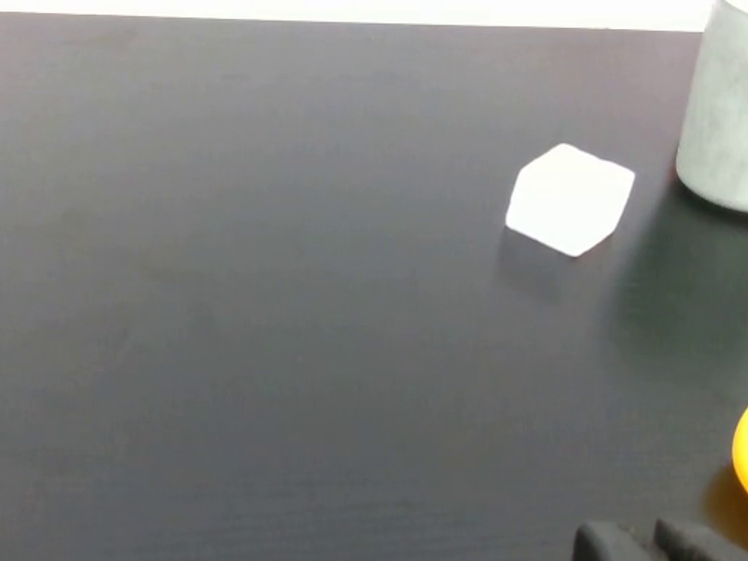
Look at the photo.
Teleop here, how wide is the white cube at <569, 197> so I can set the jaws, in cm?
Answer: 4.8 centimeters.
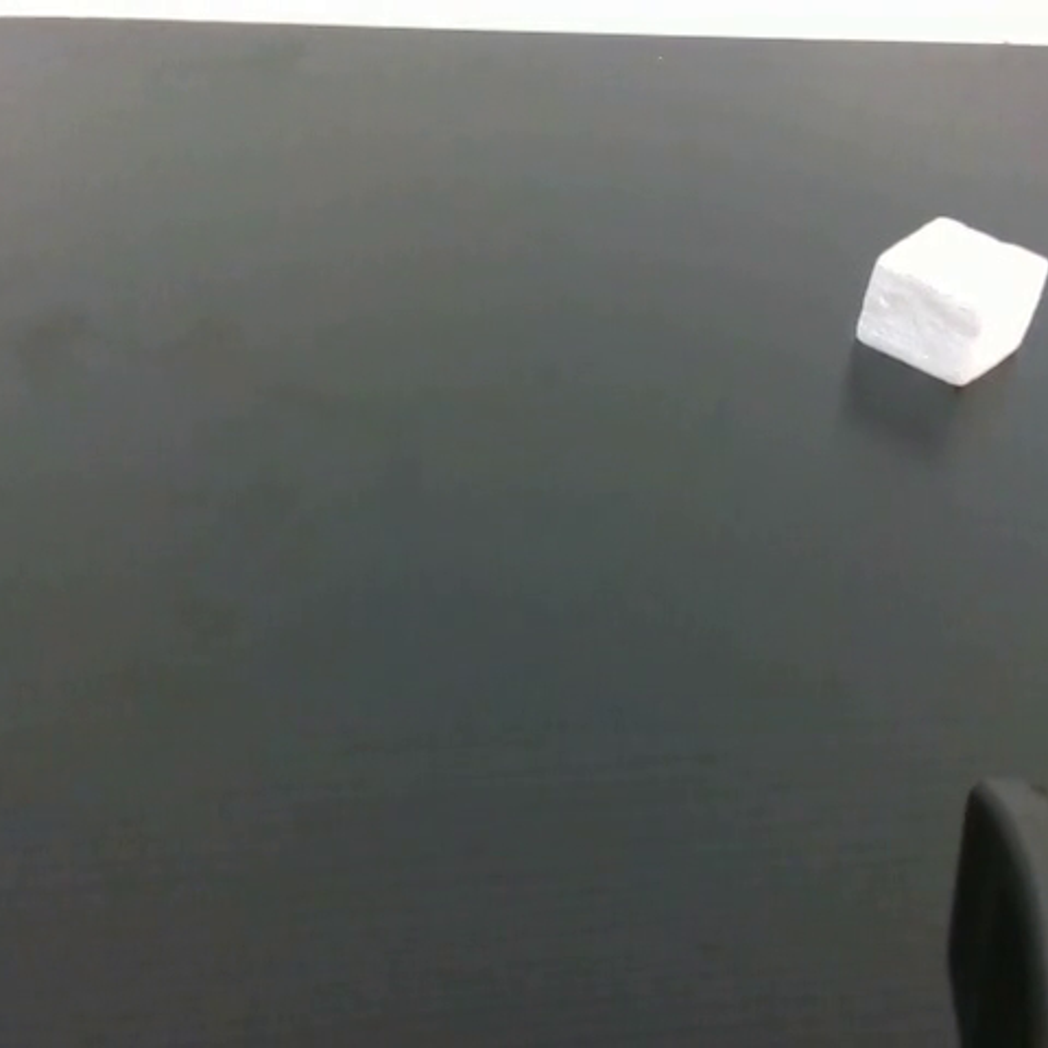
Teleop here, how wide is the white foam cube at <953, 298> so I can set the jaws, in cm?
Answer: 4.8 centimeters.
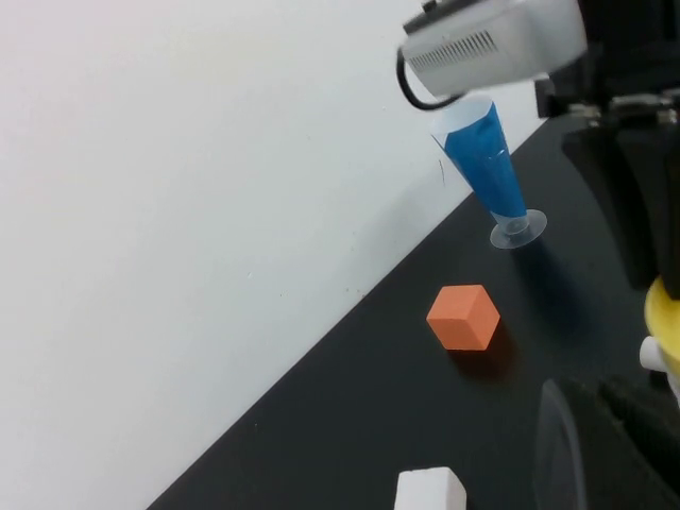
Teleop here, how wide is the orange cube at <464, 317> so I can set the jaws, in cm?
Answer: 6.2 centimeters.
